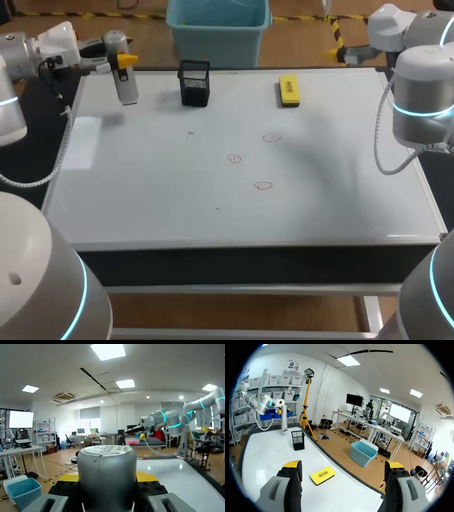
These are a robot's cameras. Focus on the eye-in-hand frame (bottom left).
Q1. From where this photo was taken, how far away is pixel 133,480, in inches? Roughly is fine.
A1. 3 in

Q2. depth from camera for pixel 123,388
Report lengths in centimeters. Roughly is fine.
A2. 373 cm

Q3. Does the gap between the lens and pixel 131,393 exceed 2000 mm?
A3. yep

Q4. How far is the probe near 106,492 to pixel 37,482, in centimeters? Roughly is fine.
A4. 152 cm

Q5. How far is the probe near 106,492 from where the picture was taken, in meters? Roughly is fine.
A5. 0.06 m

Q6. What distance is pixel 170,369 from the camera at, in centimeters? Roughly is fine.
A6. 204 cm

